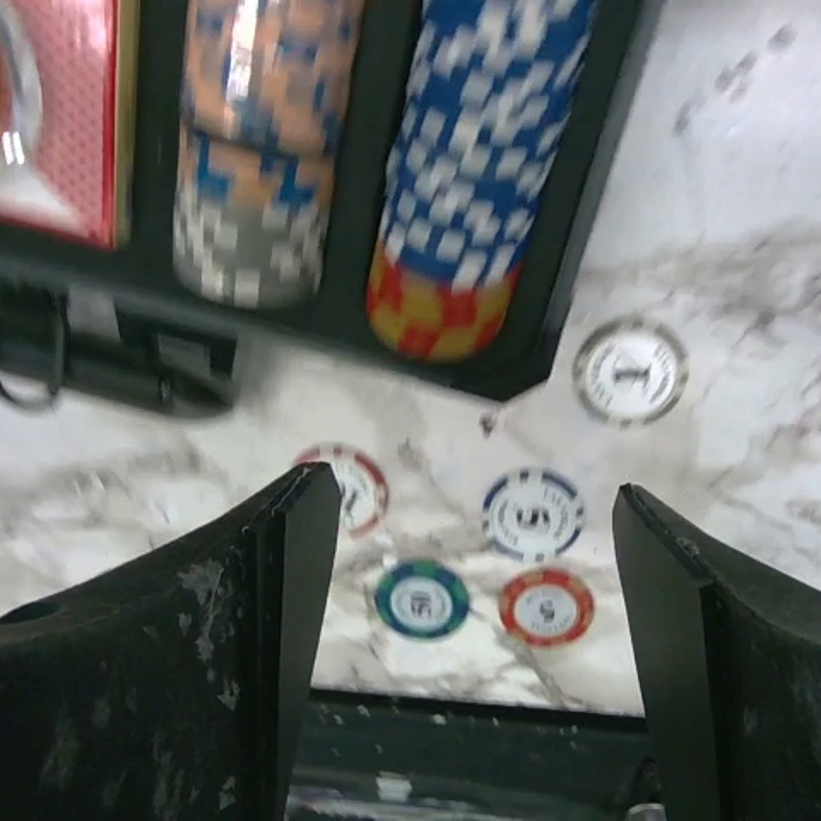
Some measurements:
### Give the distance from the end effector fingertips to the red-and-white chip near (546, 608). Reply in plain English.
The gap is 15.2 cm.

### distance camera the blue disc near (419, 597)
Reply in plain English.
About 28.4 cm.

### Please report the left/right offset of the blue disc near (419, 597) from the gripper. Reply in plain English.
2.6 cm left, more or less.

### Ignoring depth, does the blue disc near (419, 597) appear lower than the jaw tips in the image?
Yes.

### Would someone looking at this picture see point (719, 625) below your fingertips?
Yes.

